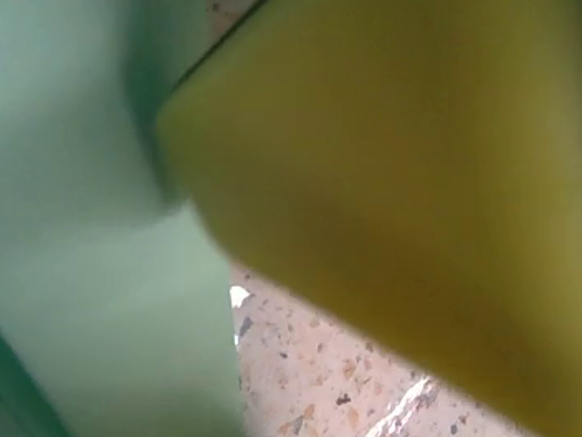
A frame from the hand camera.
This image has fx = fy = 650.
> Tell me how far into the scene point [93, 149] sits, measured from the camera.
60 mm
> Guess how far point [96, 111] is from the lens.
59 mm
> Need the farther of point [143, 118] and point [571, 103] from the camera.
point [143, 118]
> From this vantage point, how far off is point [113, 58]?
58 mm
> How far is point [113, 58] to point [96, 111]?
5 mm
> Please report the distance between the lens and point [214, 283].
74 mm
